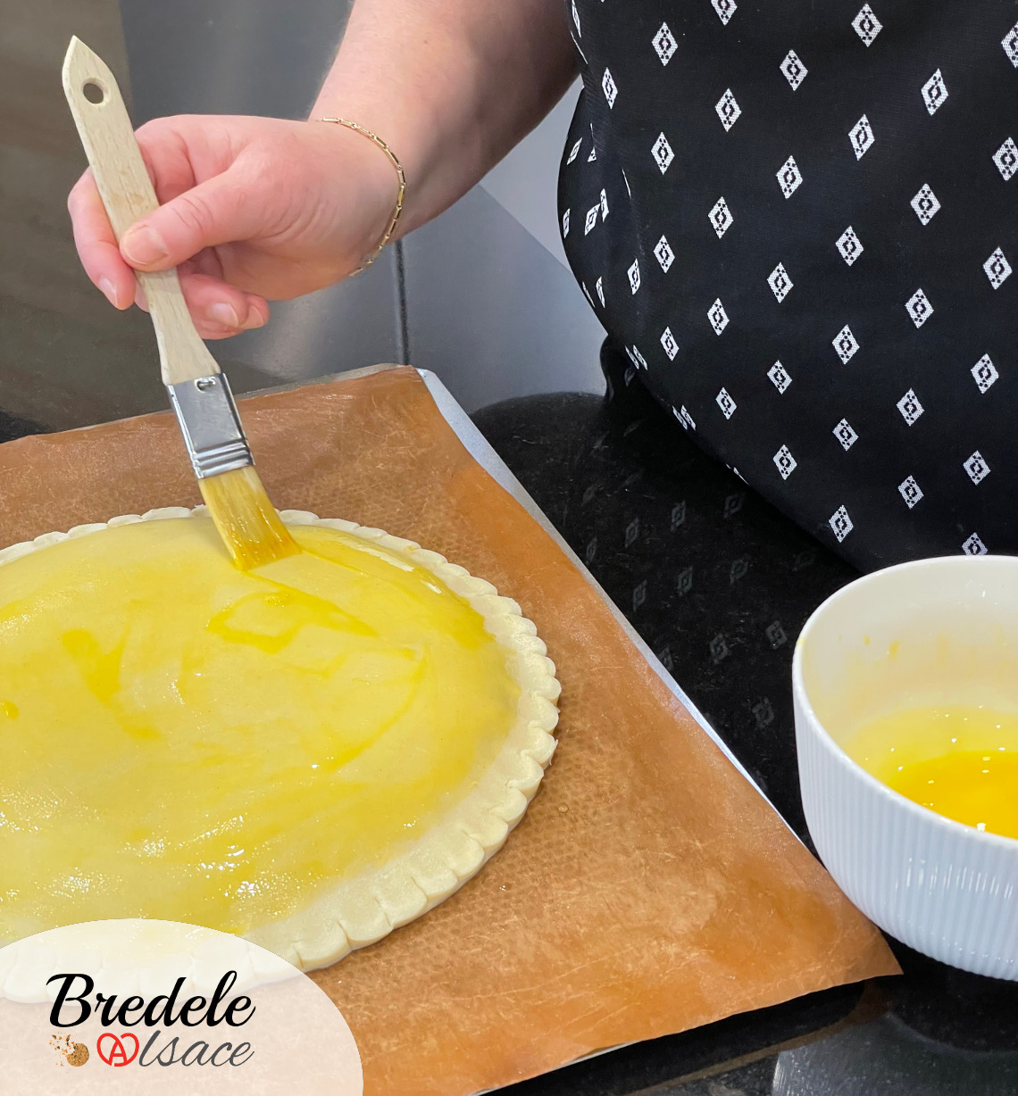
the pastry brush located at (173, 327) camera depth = 620 mm.
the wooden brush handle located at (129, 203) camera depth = 616 mm.
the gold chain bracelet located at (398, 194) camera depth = 727 mm.
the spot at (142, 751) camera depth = 566 mm.
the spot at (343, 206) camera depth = 695 mm.
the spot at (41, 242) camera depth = 931 mm.
